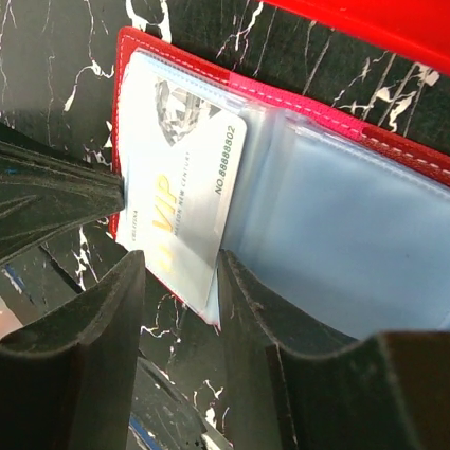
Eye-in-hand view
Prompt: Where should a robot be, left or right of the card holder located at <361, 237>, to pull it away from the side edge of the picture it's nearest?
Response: left

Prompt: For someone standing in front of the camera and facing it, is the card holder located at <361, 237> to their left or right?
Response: left

